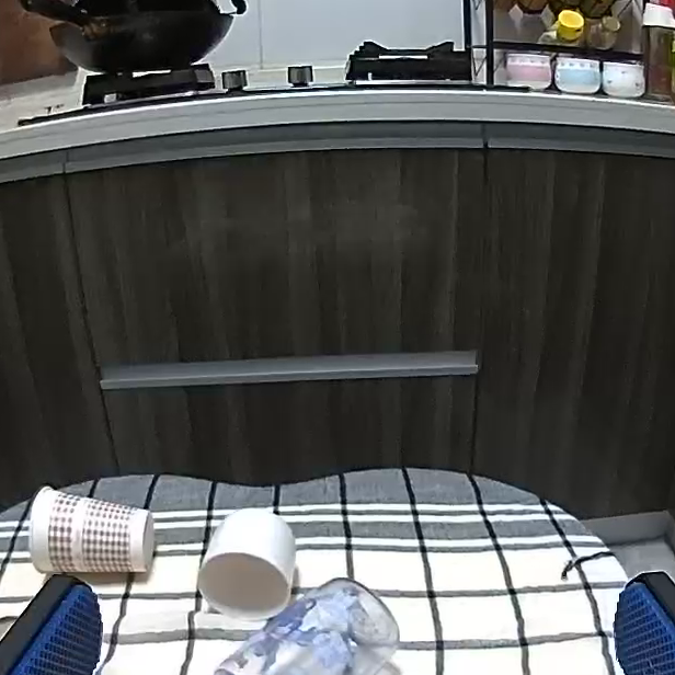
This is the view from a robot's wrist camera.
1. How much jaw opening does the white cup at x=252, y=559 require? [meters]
About 0.064 meters.
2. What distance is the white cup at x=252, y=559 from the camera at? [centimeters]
About 45.5 centimeters.
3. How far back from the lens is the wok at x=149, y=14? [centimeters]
About 90.6 centimeters.
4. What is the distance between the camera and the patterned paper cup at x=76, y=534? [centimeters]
About 49.2 centimeters.
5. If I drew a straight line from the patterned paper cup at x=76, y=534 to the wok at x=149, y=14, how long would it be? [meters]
About 0.827 meters.
